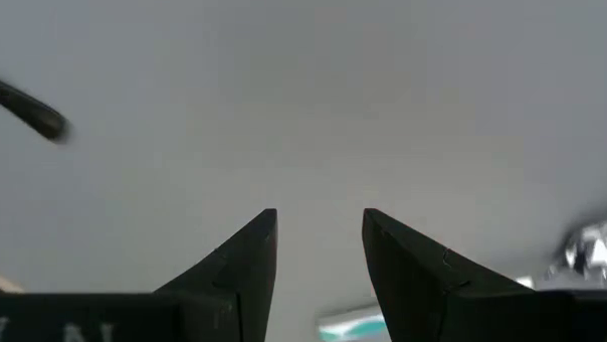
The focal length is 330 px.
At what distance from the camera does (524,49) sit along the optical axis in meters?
0.143

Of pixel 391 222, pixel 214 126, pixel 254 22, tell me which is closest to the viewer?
pixel 391 222

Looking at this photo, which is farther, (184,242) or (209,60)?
(184,242)

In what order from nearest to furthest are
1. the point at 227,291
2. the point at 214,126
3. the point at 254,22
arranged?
the point at 227,291 → the point at 254,22 → the point at 214,126

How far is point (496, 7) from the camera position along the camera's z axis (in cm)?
13.7

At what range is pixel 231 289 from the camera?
0.057m

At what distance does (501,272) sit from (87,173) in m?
0.251

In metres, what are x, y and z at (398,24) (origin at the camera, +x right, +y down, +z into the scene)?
(0.042, -0.064, 0.143)

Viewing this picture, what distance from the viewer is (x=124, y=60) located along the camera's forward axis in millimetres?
160

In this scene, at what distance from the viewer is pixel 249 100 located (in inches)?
6.42

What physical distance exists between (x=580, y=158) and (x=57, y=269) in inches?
12.83

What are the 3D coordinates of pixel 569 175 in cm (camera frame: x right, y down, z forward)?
(13.3, 0.2, 16.4)

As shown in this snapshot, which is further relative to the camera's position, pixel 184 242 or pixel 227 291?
pixel 184 242

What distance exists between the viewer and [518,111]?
0.154m

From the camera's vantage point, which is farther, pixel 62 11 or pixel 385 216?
pixel 62 11

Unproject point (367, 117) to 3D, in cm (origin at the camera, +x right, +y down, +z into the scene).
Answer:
(3.1, -2.7, 16.2)

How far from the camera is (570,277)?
188mm

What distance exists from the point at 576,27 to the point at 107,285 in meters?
0.306

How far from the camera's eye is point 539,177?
0.166 metres

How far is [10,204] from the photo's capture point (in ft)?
0.674

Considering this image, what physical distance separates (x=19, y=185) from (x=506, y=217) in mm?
288

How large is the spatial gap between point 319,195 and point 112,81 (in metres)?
0.124

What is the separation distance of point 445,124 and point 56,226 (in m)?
0.245
